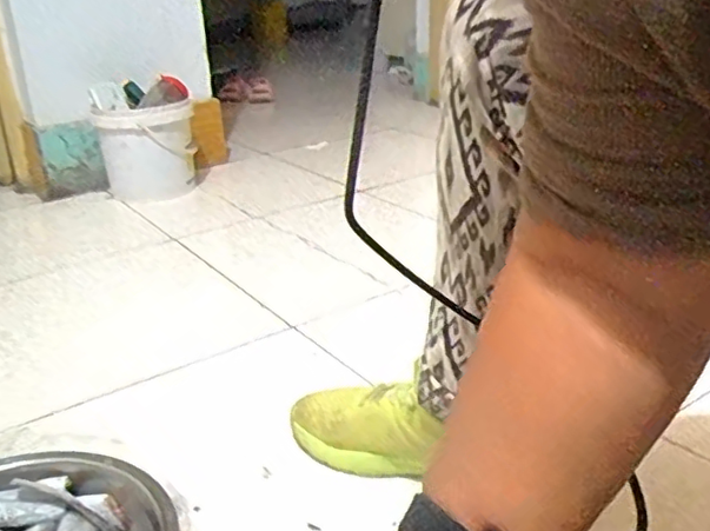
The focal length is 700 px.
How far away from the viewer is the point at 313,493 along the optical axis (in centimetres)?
63.4

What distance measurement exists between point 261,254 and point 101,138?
1.748 feet

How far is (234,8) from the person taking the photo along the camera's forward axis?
2.531m

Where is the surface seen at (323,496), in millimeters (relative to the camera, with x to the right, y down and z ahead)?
(-29, 206, 632)

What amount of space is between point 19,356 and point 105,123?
562 mm

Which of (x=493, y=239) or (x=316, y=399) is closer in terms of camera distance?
(x=493, y=239)

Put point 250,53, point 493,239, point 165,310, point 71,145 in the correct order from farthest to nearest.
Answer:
point 250,53, point 71,145, point 165,310, point 493,239

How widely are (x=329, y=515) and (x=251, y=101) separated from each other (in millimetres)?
1957

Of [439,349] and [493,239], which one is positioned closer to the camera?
[493,239]

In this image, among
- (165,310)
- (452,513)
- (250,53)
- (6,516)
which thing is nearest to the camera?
(452,513)

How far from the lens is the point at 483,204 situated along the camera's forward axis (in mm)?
423

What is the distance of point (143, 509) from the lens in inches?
21.81

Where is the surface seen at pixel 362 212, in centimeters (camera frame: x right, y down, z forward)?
(1.3, -10.2, 134.8)

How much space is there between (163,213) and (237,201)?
173 millimetres

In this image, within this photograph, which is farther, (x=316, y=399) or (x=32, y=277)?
(x=32, y=277)

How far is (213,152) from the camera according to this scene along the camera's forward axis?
1.617 m

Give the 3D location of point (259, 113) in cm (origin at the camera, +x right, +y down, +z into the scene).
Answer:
(-32.5, -51.8, 238.5)

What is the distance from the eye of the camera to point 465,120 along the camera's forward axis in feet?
1.324

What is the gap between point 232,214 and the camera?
1.335 meters

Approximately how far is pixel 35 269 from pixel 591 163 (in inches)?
42.18

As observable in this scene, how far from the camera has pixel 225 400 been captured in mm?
781

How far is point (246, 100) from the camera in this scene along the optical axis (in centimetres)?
240.8

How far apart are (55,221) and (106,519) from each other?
94.3 cm
